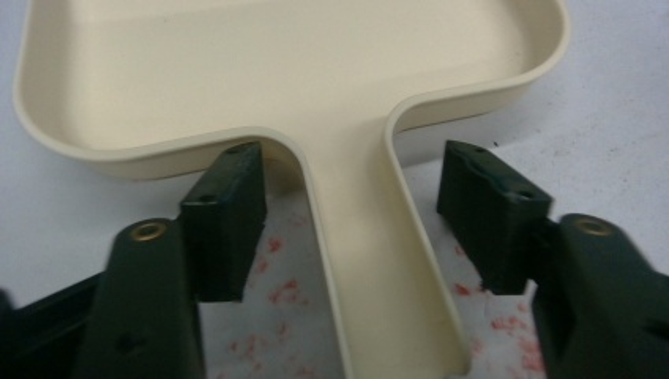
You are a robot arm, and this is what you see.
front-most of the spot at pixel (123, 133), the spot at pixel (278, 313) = the spot at pixel (278, 313)
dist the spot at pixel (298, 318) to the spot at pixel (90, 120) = 92 mm
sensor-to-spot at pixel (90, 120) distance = 110 mm
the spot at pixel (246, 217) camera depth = 78 mm
